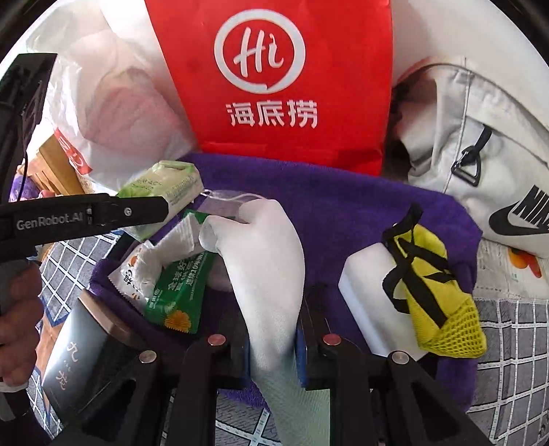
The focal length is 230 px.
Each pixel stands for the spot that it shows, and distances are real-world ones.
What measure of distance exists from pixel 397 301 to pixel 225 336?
8.9cm

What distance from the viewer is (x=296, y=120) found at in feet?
0.65

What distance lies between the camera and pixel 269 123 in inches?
8.32

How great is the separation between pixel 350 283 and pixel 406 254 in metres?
0.04

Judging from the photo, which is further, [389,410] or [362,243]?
[362,243]

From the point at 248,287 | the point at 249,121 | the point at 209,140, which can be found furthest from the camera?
the point at 209,140

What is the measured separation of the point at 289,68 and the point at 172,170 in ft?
0.44

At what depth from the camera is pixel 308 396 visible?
0.243 ft

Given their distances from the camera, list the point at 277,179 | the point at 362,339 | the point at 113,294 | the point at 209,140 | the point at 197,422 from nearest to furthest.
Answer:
1. the point at 197,422
2. the point at 362,339
3. the point at 113,294
4. the point at 277,179
5. the point at 209,140

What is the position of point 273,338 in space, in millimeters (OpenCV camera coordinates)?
(0, 49, 87)

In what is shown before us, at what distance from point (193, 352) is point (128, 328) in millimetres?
103

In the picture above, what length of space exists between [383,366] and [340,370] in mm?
19

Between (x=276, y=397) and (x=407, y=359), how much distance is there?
56mm

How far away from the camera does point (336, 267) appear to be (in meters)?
0.18

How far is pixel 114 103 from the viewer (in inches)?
7.49

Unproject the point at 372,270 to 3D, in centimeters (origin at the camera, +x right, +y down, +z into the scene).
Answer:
(6.0, 2.8, 12.6)

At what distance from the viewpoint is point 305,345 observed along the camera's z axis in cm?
7.4

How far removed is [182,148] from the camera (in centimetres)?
28.2

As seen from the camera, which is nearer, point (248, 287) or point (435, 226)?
point (248, 287)

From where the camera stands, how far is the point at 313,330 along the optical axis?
83mm

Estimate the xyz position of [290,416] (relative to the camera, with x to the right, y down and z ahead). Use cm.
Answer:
(0.7, 8.1, 6.9)

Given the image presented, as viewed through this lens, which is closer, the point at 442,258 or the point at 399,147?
the point at 442,258

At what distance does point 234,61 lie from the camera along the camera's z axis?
0.17 metres
